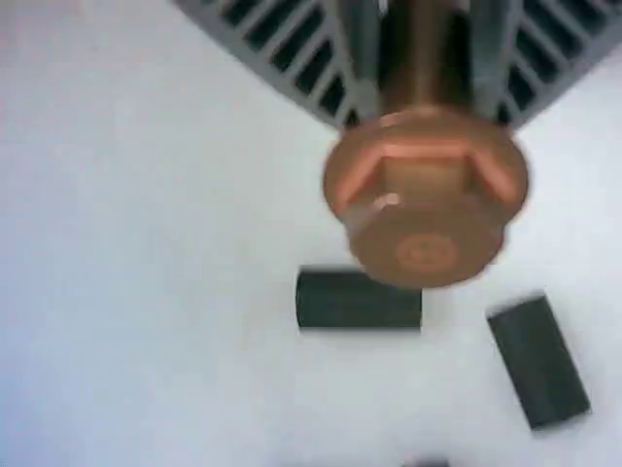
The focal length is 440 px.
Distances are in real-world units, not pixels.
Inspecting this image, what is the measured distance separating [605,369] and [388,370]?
5.63 inches

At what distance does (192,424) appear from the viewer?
28.8cm

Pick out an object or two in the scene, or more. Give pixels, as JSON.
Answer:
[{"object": "copper-coloured flanged hex bolt", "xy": [425, 208]}, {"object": "white paper sheet", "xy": [127, 244]}]

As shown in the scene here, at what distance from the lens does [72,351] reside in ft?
0.946

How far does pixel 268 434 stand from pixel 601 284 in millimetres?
239

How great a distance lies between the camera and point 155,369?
0.288 m

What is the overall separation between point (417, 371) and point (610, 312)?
0.132 meters

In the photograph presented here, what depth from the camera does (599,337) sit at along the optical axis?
0.944ft

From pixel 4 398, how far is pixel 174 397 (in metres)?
0.113

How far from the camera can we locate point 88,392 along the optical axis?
28.8 cm

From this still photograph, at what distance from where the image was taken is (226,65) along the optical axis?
0.939 ft

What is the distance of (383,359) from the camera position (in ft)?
0.946

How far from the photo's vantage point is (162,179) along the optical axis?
28.8 centimetres

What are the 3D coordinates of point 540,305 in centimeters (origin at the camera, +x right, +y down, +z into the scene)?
(14.1, 4.4, 27.0)

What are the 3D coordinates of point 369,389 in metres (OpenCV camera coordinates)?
(0.039, 0.102, 0.289)
